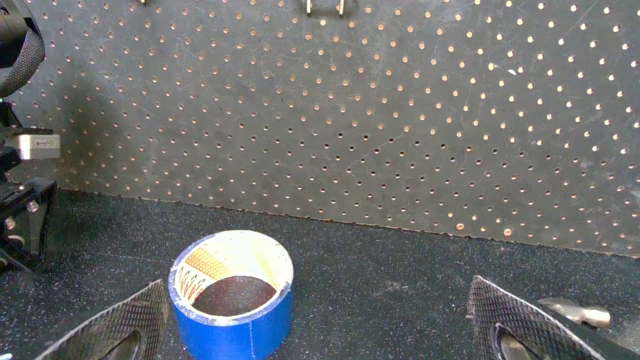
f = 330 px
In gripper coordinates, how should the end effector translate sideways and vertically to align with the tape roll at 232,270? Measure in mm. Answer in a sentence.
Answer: The alignment correction needed for the tape roll at 232,270 in the gripper frame is 80 mm left and 134 mm down.
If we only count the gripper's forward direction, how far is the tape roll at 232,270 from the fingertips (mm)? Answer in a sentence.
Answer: Measured along the approach axis, the fingertips are short of the tape roll at 232,270 by 147 mm.
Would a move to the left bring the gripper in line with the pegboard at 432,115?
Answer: nope
